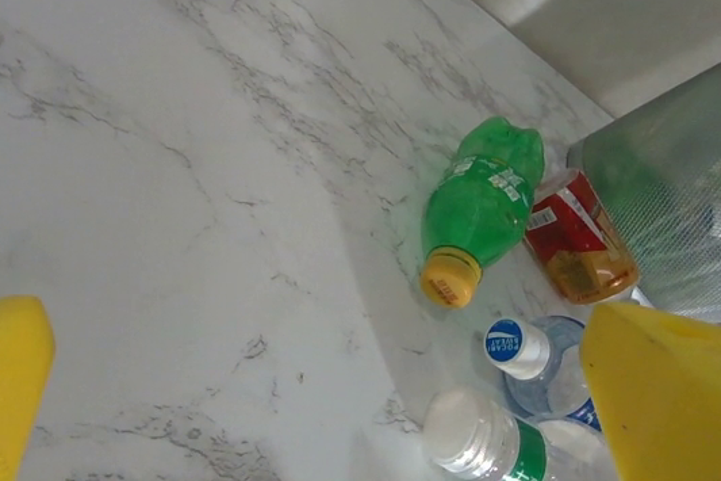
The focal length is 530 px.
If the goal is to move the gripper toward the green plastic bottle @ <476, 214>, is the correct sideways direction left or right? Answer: right
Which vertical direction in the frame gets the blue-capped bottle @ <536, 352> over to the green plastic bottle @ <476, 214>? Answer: up
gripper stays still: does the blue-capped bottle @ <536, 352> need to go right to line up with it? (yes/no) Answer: no
